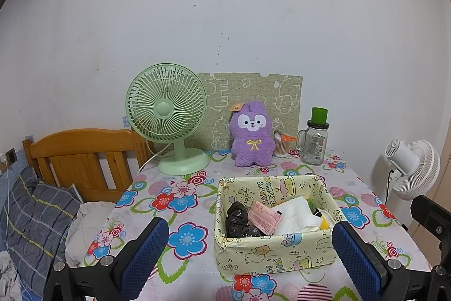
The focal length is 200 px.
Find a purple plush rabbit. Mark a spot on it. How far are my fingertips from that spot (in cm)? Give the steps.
Where the fingertips would meet: at (248, 214), depth ~ 13.1 cm
Purple plush rabbit: at (252, 134), depth ~ 60.5 cm
Ahead = object depth - fingertip depth = 60.5 - 13.1 = 47.4 cm
Right of the fingertips ~ 1.0 cm
Down from the fingertips ~ -12.3 cm
Distance = sqrt(ahead**2 + right**2 + down**2) = sqrt(47.4**2 + 1.0**2 + (-12.3)**2) = 49.0 cm
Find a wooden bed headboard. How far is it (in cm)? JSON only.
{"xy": [81, 157], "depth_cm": 65.3}
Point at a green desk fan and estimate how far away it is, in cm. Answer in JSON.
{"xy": [167, 115], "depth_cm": 44.4}
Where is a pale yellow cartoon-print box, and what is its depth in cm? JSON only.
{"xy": [273, 249], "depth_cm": 24.4}
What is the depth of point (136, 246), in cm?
7.4
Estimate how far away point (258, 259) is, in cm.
25.4
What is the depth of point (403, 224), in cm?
112.6
